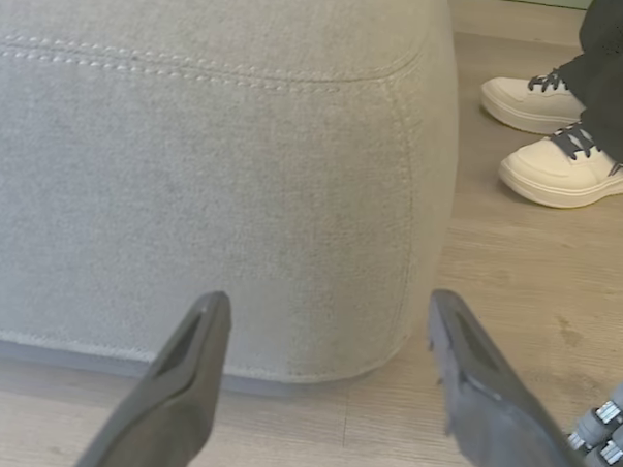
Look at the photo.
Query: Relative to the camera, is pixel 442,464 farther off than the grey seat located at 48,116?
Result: yes
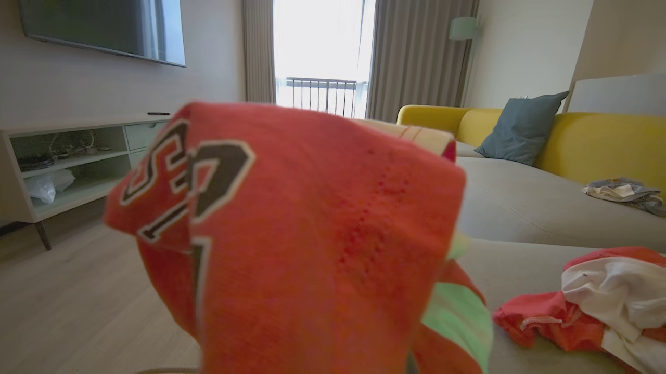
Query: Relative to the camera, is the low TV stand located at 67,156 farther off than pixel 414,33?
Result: no
